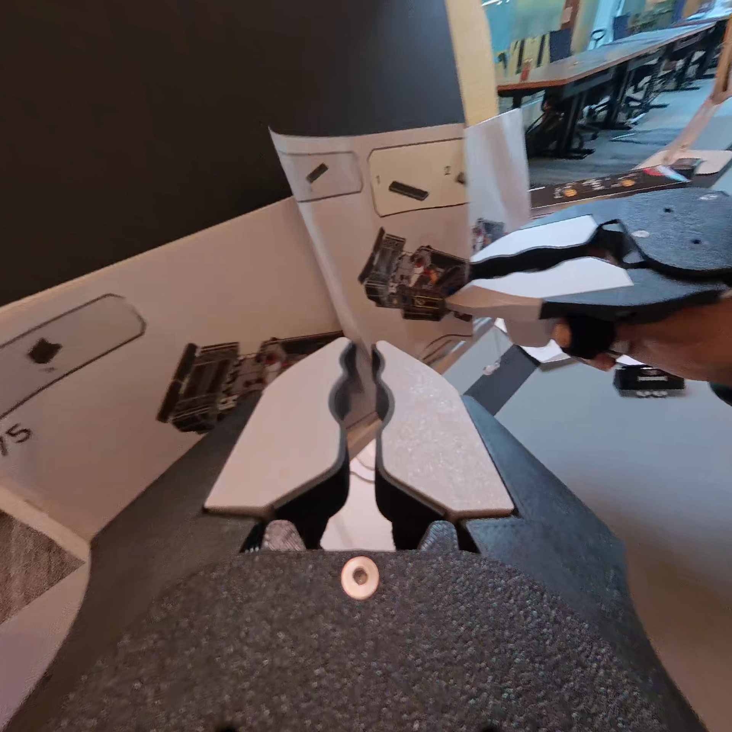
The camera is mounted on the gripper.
distance camera to the instruction booklet seen at (222, 277)	12 centimeters.
point (477, 295) z-depth	19 centimeters.
point (190, 165) range from camera	12 centimeters.
